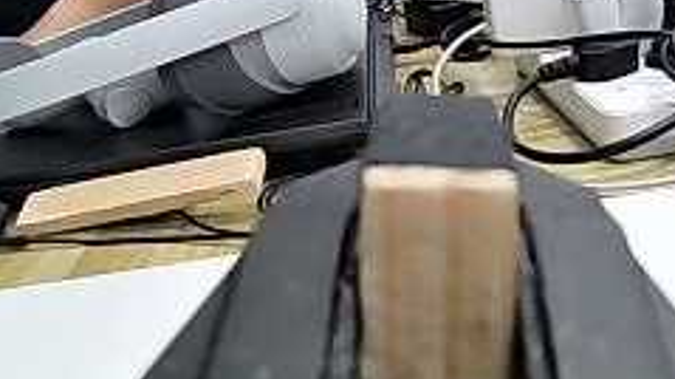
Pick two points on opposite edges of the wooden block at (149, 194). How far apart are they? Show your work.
Physical span ~ 12.6 cm
Opposite edges: (18, 216), (263, 175)
Span in the image = sqrt((263 - 18)**2 + (216 - 175)**2) = 248 px
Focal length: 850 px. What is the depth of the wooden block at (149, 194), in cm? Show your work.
Distance from the camera = focal length * physical span / span in the image = 850 * 12.6 / 248 = 43.2 cm
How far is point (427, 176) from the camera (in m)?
0.071
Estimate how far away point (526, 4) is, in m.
0.516
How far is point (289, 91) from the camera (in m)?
0.493
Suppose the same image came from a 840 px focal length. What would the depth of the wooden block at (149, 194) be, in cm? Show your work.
Distance from the camera = focal length * physical span / span in the image = 840 * 12.6 / 248 = 42.7 cm
